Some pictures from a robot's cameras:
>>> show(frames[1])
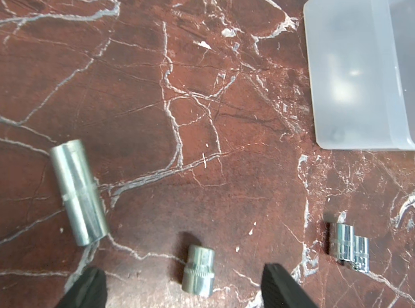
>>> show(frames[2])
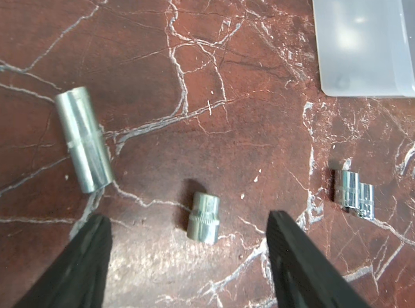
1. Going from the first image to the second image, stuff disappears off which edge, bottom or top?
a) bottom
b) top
b)
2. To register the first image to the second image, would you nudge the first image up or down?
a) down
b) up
b)
